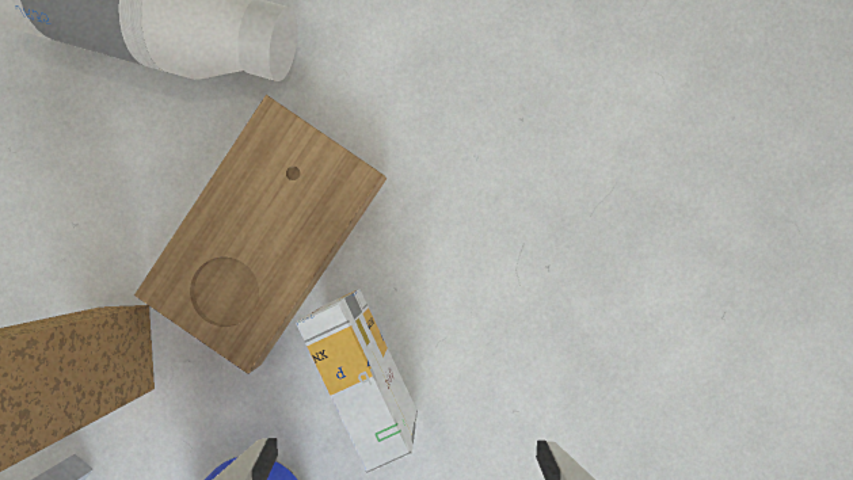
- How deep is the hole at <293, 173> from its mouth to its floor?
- 3 millimeters
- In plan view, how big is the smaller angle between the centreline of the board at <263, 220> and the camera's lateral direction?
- 56 deg
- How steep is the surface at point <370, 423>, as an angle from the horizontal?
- 0 deg
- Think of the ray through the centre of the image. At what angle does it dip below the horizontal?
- 88 deg
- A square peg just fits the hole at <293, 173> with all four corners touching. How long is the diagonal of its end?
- 6 millimeters
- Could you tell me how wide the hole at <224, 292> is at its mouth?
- 31 millimeters
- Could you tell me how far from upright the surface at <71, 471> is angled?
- 0 deg
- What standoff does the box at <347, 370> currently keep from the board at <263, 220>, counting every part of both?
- 9 millimeters
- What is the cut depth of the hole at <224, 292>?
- 4 millimeters
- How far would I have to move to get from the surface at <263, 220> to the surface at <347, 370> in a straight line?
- 78 millimeters
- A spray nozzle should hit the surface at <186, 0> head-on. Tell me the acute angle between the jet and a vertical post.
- 25 deg
